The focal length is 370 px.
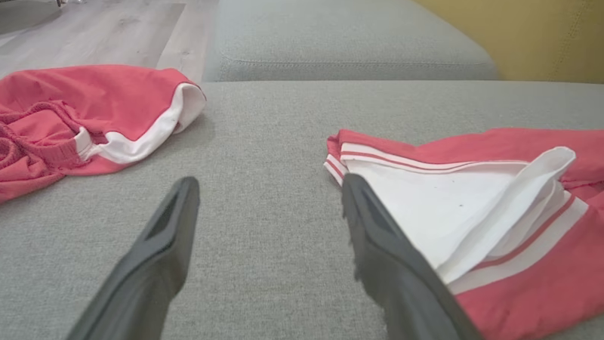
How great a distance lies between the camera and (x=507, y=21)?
0.751 meters

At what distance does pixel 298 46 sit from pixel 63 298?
1.851 ft

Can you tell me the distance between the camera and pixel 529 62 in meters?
0.717

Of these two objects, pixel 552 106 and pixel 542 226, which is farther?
pixel 552 106

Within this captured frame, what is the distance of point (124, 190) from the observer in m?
0.279

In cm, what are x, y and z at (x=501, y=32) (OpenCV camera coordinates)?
(40.4, -28.0, 76.7)

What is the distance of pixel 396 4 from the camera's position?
92.6 cm

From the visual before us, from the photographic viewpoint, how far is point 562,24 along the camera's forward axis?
647mm

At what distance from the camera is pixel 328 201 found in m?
0.284

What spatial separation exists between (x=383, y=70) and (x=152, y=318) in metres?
0.659

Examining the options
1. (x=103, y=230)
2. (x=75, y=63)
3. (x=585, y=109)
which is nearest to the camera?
(x=103, y=230)

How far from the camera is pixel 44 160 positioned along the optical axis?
283 millimetres

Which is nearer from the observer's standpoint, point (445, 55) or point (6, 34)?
point (445, 55)

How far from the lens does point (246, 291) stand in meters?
0.222

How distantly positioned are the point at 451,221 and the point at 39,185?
0.305 meters

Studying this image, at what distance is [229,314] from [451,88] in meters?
0.403

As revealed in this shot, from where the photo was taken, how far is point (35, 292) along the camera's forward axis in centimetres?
20.9

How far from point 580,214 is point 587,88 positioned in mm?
372

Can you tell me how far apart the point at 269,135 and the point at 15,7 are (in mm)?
2466

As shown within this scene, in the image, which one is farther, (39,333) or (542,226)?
(542,226)

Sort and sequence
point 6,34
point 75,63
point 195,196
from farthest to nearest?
point 6,34
point 75,63
point 195,196

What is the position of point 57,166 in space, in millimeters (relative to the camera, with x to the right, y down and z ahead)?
(-202, -3, 287)

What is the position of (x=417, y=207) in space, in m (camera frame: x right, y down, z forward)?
(0.081, 0.026, 0.272)
